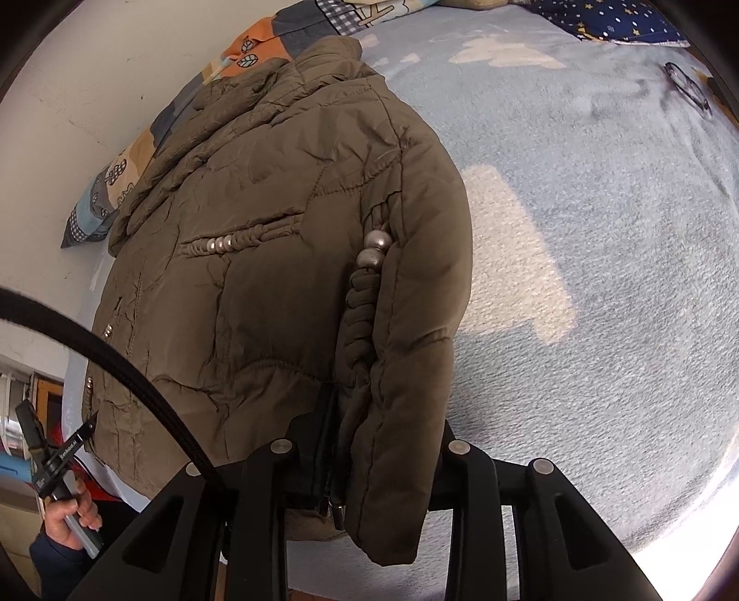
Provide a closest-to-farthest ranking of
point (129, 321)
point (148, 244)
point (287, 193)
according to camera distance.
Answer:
1. point (287, 193)
2. point (129, 321)
3. point (148, 244)

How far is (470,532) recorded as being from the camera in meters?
0.045

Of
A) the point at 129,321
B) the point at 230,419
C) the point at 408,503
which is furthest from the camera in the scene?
the point at 129,321

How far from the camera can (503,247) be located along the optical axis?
0.118m

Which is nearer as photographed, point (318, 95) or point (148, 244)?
point (318, 95)

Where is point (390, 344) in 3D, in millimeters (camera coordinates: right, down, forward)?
(8, 9, 91)

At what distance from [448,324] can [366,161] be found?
0.309ft

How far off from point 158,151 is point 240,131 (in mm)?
607

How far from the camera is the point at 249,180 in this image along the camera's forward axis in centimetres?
17.1

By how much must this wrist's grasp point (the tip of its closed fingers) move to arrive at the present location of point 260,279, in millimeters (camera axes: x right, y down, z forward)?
(-52, -55, 3)

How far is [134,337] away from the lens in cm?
18.4

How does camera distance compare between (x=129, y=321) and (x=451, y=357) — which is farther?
(x=129, y=321)

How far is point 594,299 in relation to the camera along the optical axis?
9.3cm

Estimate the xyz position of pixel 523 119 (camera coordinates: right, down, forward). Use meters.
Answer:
(0.110, -0.136, 0.136)

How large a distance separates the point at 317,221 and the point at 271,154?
0.088 meters

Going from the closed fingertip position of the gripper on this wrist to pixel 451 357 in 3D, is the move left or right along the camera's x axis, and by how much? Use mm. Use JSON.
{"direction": "right", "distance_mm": 25}

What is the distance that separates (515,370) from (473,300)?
1.39 inches

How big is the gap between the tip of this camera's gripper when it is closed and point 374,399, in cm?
4.1

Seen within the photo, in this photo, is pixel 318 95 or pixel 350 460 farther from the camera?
pixel 318 95

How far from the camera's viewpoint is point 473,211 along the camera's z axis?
131 mm

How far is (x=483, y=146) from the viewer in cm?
14.2

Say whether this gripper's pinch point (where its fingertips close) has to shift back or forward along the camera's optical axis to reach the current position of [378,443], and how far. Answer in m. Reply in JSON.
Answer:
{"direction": "back", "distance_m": 0.050}

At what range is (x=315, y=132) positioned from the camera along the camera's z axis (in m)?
0.151

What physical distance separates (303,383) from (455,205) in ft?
0.306

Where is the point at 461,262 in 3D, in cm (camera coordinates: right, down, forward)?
(3.2, -1.8, 9.0)

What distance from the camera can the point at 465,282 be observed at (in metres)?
0.089

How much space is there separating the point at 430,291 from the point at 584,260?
82 millimetres
